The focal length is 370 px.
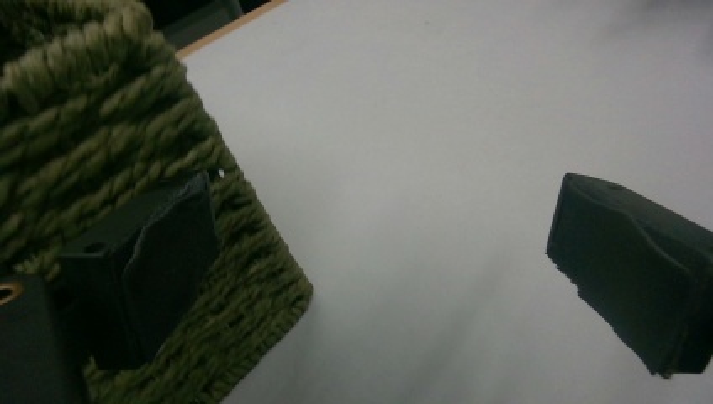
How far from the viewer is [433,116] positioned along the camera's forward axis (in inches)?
9.08

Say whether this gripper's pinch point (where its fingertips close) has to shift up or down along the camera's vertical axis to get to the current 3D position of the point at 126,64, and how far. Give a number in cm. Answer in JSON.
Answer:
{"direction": "up", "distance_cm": 2.5}

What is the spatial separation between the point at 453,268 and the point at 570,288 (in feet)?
0.144

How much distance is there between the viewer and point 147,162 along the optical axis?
8.9 cm

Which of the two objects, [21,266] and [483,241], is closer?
[21,266]

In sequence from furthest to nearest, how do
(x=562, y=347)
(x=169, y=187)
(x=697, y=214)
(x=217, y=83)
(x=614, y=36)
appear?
(x=217, y=83) → (x=614, y=36) → (x=697, y=214) → (x=562, y=347) → (x=169, y=187)

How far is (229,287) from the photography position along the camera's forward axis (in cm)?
12.2

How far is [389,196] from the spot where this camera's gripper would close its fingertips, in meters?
0.084

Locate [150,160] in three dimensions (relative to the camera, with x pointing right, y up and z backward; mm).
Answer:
(-51, 10, -90)

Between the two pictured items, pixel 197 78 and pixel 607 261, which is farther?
pixel 197 78

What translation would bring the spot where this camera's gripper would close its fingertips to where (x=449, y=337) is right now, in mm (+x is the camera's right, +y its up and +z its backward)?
(30, -54, -26)

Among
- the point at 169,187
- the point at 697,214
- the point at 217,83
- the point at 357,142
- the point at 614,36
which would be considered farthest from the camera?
the point at 217,83

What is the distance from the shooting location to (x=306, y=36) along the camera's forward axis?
1.242 ft

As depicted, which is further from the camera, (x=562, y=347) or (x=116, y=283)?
(x=562, y=347)

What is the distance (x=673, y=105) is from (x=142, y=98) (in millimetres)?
246

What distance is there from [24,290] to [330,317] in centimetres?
10.6

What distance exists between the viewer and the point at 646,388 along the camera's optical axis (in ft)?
0.363

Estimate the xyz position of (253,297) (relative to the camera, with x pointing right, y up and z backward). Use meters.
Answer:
(-0.037, -0.034, -0.130)

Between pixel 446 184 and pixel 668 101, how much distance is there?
13.1cm

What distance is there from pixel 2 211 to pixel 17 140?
15 millimetres

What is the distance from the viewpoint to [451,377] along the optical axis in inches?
4.90

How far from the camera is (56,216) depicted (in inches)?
3.15

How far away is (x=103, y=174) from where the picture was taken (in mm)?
83

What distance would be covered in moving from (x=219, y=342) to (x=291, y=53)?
0.977 feet

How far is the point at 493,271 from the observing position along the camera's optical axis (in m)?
0.148

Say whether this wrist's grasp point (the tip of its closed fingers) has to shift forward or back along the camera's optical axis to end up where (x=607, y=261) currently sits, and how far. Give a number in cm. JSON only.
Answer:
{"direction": "back", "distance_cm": 3.4}

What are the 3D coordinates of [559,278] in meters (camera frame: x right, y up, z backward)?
(0.078, -0.030, -0.141)
